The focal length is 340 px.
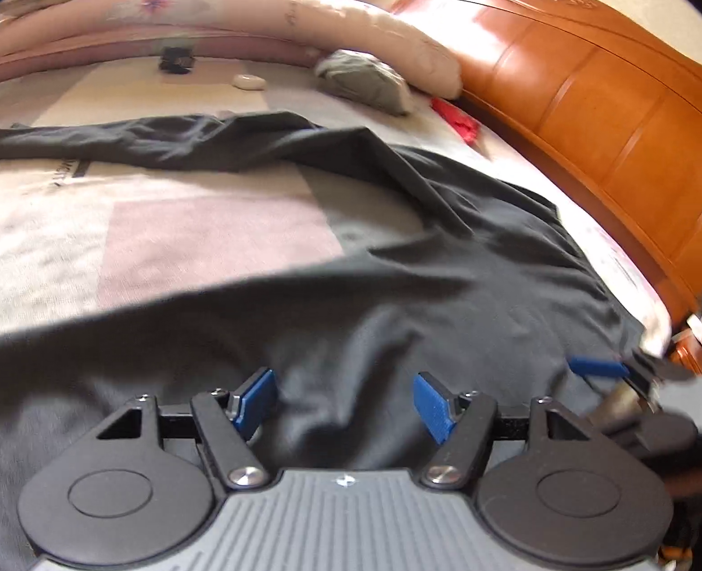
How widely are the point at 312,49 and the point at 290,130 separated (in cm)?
58.9

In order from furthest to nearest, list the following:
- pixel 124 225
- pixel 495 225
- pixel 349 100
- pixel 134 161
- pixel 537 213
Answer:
1. pixel 349 100
2. pixel 537 213
3. pixel 495 225
4. pixel 134 161
5. pixel 124 225

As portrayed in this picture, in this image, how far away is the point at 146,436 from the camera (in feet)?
0.213

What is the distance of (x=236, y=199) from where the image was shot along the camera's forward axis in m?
0.261

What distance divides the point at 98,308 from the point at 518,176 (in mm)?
772

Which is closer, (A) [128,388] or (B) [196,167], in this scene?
(A) [128,388]

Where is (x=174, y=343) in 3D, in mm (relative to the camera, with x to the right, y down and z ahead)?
(-89, 29, 151)

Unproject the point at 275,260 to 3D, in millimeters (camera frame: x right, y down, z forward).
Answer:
(-52, -17, 227)

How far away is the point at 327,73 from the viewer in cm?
55.5

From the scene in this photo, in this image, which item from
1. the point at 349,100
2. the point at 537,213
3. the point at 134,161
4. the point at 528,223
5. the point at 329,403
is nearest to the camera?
the point at 329,403

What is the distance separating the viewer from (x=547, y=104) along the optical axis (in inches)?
29.56

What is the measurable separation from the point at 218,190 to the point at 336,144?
4.81 inches

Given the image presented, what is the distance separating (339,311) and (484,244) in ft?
0.680

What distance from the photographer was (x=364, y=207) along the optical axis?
31.3cm

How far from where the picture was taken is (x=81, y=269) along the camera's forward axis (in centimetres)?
16.2

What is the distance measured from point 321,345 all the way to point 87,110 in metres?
0.446

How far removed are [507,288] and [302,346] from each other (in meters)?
0.222

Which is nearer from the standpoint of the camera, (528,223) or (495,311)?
(495,311)

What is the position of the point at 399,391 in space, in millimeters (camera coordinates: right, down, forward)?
(28, 60, 183)

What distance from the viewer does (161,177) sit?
0.252 metres

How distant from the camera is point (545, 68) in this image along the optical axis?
0.735 metres

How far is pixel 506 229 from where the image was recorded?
36.0cm

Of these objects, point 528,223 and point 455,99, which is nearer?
point 528,223
